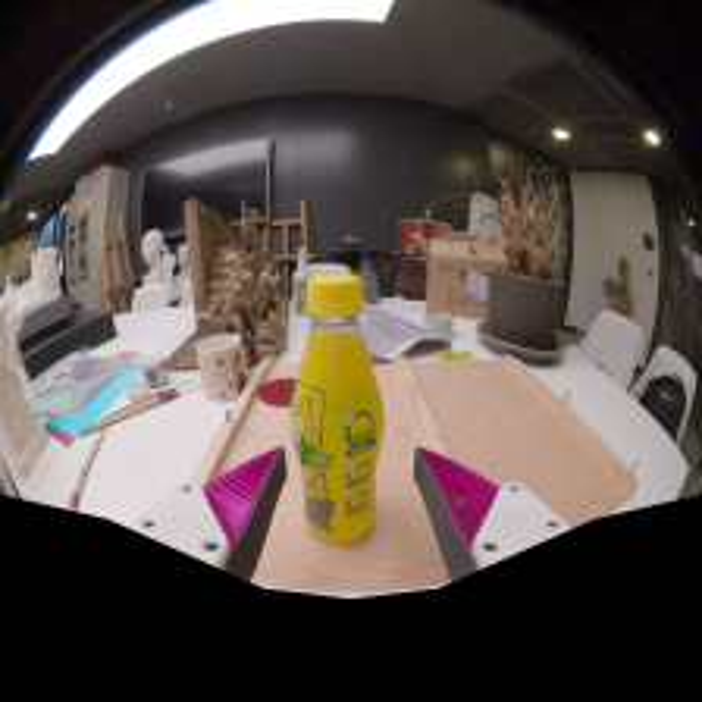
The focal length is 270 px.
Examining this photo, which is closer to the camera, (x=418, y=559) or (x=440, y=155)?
(x=418, y=559)

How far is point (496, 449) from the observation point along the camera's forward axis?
1.046 ft

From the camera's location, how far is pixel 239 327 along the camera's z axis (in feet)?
1.903

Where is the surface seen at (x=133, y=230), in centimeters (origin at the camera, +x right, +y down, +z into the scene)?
(-245.3, -134.6, 207.0)

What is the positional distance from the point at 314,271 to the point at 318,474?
71.30 inches

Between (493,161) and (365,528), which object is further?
(493,161)

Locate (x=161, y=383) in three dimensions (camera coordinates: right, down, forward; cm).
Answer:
(-39.0, 6.9, 46.0)

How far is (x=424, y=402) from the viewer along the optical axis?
406 mm

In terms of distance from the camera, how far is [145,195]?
189.9 centimetres

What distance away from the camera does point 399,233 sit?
2.234 metres

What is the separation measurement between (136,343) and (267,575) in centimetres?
85.1

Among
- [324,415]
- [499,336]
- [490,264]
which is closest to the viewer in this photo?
[324,415]

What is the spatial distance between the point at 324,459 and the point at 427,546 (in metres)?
0.150

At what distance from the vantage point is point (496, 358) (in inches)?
23.70

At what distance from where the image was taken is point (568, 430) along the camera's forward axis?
328 mm

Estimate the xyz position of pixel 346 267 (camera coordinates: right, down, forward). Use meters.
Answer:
(-0.036, -0.576, 1.865)

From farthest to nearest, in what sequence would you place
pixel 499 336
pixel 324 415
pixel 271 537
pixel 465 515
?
1. pixel 499 336
2. pixel 271 537
3. pixel 324 415
4. pixel 465 515

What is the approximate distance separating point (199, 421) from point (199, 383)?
12.9cm

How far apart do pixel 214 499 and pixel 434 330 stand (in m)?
0.701

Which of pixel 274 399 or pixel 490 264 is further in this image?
pixel 490 264

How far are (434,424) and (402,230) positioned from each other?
7.028 ft

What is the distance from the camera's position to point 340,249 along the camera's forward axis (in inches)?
80.65

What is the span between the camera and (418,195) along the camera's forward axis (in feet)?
7.725
